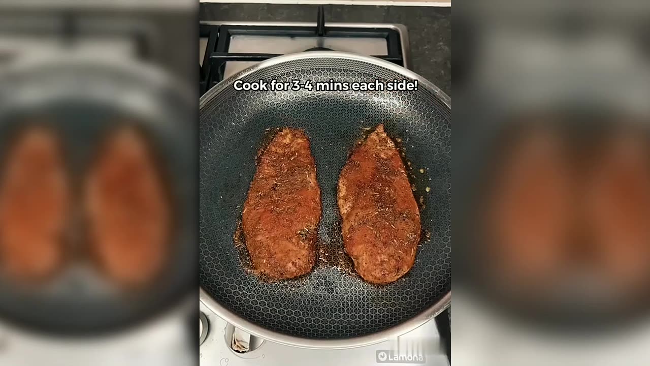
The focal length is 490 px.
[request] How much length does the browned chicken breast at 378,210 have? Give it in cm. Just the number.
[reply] 15.2
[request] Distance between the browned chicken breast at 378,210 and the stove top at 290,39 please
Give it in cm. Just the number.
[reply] 24.3
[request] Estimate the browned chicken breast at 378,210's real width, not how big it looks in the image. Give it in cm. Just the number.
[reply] 7.8
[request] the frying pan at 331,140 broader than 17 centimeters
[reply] yep
